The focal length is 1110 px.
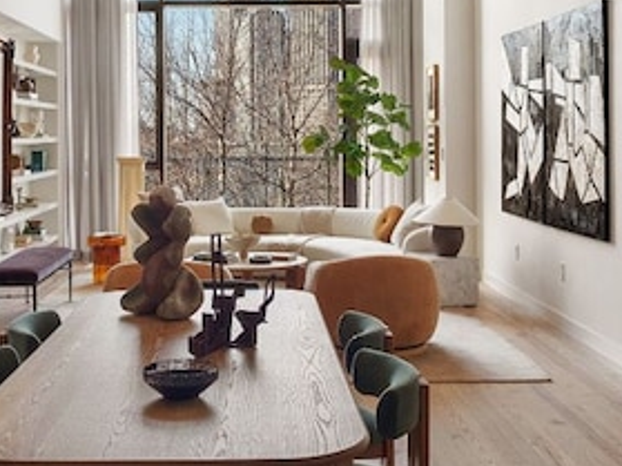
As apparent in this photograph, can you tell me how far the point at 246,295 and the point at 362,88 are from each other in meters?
7.57

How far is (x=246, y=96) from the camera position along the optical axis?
11.6 m

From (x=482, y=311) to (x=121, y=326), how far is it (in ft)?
17.4

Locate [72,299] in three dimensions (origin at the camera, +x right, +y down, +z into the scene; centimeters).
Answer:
(-198, 55, 927)

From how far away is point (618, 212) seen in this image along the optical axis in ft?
21.0

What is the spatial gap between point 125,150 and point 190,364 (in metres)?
9.07

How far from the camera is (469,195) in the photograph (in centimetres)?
1038

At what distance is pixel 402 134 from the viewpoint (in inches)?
462

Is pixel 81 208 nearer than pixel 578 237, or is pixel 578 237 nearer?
pixel 578 237

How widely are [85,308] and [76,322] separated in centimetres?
26

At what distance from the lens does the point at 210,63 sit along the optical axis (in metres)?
11.7

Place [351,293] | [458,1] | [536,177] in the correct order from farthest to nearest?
[458,1] → [536,177] → [351,293]

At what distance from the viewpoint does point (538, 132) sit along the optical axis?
7993mm

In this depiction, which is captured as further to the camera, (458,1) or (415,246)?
(458,1)

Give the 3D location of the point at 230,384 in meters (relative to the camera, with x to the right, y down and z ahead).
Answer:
(-0.19, 0.36, 2.67)

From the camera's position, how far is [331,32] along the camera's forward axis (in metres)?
11.8

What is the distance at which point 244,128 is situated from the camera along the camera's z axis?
11.6 metres

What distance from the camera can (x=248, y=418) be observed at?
2359mm

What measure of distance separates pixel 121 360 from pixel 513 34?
6.34 metres

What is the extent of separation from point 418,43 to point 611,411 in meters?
6.89

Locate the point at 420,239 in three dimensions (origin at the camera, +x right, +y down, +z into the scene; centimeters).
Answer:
(85, 5, 855)

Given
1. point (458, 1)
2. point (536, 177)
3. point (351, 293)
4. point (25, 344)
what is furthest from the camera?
point (458, 1)

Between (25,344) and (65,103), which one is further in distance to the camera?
(65,103)
